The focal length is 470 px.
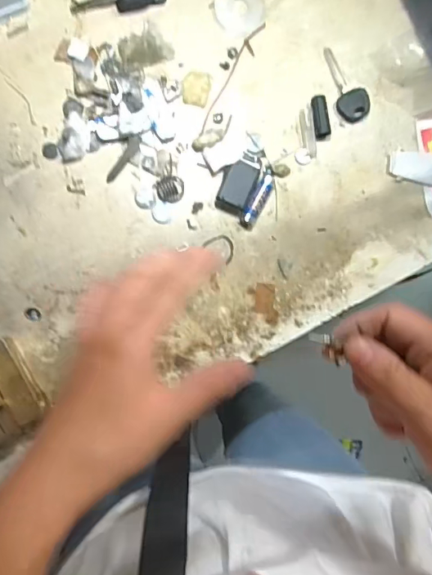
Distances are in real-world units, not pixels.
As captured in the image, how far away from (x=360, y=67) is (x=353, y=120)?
53mm

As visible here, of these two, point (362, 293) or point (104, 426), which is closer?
point (104, 426)

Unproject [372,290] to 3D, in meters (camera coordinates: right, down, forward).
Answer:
(0.158, 0.003, 0.478)

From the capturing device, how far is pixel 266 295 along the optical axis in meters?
0.467

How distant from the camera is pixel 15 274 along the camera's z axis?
1.438 ft

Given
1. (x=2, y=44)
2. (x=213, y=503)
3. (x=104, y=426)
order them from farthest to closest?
(x=2, y=44), (x=213, y=503), (x=104, y=426)

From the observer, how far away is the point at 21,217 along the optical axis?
1.441ft

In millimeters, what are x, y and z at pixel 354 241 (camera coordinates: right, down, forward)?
(140, -46, 477)

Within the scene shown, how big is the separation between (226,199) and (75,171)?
14.4 cm

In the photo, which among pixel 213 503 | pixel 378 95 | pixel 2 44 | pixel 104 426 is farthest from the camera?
pixel 378 95

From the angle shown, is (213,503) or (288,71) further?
(288,71)

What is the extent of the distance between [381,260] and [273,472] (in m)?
0.236

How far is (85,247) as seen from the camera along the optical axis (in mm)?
447

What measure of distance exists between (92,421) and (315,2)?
452 millimetres

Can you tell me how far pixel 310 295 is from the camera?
0.471m

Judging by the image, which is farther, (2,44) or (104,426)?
(2,44)

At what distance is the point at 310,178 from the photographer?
471 millimetres

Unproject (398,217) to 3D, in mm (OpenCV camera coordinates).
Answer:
(186, -71, 483)

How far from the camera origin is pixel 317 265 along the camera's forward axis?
0.472m

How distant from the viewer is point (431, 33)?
483mm

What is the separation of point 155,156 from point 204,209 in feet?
0.225

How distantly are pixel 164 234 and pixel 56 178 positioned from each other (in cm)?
11.4

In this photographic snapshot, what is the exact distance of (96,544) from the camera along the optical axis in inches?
14.17
